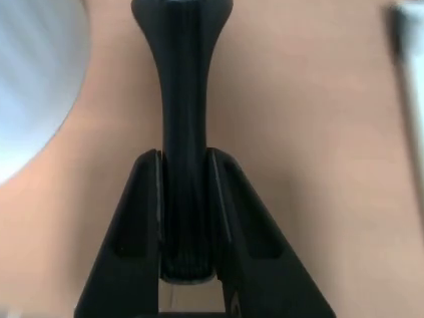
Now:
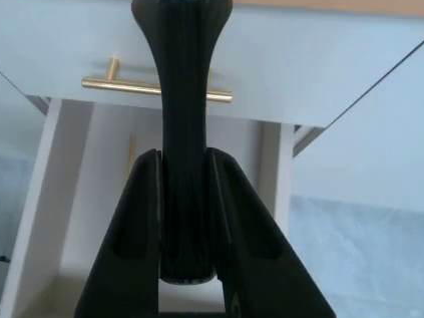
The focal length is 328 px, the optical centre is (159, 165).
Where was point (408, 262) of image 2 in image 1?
out of view
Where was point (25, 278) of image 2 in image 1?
out of view
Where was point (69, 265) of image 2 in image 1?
out of view
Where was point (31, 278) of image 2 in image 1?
out of view
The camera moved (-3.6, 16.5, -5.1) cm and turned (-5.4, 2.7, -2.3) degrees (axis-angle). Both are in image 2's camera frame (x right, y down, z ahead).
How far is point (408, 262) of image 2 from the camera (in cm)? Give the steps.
Match in image 1: out of view, so can't triangulate
Estimated depth ≈ 88.9 cm
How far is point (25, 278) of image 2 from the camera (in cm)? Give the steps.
Match in image 1: out of view, so can't triangulate
Estimated depth ≈ 45.1 cm
